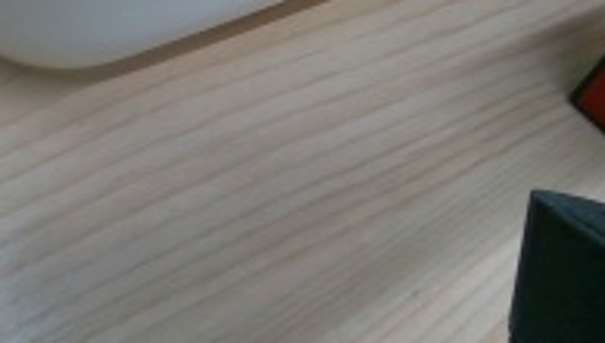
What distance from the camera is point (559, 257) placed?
0.300ft

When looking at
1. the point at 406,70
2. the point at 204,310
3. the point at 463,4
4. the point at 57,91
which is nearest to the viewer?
the point at 204,310

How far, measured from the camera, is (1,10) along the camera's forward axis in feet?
0.422

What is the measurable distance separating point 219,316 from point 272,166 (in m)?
0.040

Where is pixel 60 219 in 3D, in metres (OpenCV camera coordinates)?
(-0.052, 0.010, 0.138)

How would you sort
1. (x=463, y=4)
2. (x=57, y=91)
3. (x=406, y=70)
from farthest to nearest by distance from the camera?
(x=463, y=4) → (x=406, y=70) → (x=57, y=91)

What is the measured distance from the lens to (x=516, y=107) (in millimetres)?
192

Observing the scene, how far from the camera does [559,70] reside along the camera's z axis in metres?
0.204

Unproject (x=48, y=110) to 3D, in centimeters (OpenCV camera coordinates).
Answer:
(-6.0, -1.4, 15.2)

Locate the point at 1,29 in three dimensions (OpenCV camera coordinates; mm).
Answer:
(-63, -30, 133)

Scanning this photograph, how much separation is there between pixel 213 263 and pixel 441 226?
0.055 metres

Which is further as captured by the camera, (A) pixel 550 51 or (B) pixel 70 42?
(A) pixel 550 51

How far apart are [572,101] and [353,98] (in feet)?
0.201

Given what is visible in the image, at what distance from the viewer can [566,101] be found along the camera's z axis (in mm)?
198

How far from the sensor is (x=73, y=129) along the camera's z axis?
151 millimetres

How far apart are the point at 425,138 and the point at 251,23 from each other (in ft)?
0.181

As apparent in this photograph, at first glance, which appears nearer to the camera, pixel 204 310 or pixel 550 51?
pixel 204 310

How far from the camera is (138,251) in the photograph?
13.9 cm

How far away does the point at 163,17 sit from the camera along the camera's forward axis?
146 mm

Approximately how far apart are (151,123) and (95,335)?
54 millimetres

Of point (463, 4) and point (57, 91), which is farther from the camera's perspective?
point (463, 4)

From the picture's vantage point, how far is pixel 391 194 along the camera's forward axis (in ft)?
0.541
